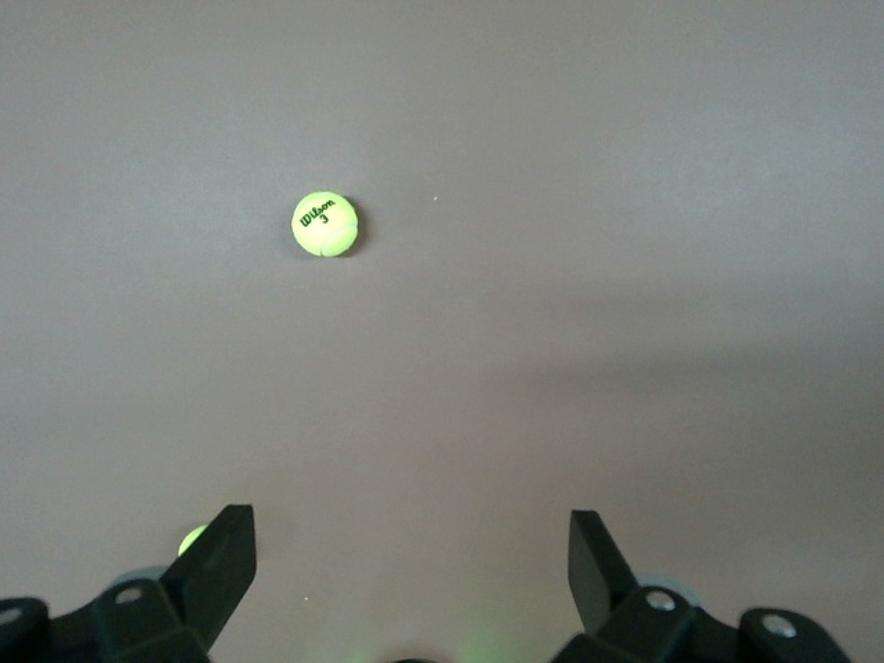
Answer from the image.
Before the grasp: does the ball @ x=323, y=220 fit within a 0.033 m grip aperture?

No.

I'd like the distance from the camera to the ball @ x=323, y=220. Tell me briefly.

It's roughly 0.551 m from the lens.

